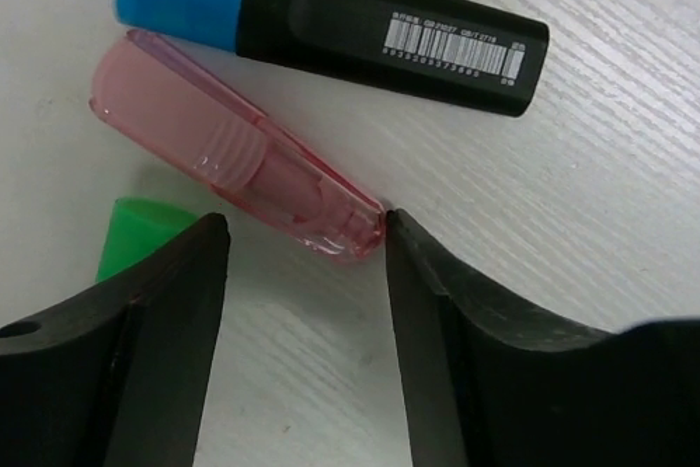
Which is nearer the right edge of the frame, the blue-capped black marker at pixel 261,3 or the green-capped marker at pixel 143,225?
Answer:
the blue-capped black marker
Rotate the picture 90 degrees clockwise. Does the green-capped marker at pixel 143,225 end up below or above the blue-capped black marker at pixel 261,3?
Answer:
above
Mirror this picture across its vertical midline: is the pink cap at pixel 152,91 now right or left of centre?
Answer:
right
